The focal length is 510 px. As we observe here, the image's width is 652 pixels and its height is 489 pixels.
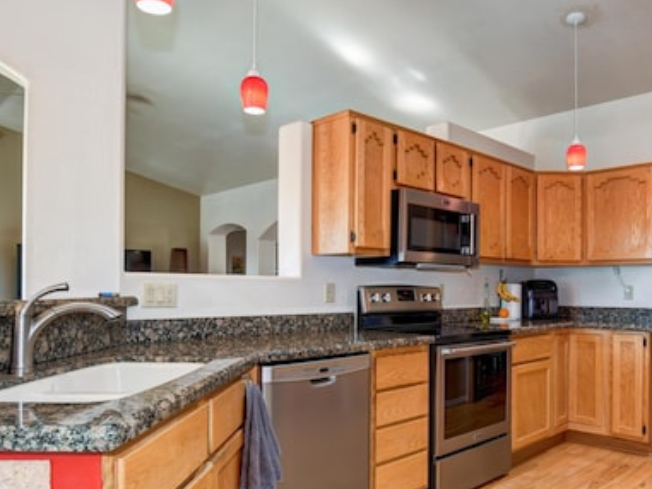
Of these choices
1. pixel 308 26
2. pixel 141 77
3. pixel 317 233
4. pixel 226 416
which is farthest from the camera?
pixel 141 77

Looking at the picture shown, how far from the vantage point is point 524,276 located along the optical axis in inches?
172

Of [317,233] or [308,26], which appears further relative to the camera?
[308,26]

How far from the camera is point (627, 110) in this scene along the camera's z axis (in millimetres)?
3963

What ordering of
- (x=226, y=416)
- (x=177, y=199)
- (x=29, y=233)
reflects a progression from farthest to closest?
(x=177, y=199) → (x=29, y=233) → (x=226, y=416)

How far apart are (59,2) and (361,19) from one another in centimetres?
178

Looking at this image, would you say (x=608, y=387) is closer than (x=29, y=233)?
No

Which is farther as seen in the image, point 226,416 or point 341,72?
point 341,72

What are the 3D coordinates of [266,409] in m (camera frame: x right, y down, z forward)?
(-0.20, 0.59, 1.85)

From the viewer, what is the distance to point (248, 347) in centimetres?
213

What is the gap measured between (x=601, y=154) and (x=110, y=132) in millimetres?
3676

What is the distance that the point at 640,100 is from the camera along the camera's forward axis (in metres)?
3.89

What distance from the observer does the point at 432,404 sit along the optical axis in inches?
101

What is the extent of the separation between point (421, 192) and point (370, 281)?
2.16ft

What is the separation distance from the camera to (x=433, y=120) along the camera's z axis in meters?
4.93

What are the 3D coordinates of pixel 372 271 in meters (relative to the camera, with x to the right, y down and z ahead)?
(0.31, 0.17, 3.26)

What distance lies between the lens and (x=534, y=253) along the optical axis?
3.94 meters

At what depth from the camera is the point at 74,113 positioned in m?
2.21

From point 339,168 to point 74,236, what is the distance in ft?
4.32

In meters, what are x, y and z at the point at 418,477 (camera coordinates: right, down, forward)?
(0.47, 1.18, 2.48)

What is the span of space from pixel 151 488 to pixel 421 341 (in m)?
1.63

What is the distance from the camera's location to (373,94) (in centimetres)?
446

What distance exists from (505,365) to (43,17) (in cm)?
277
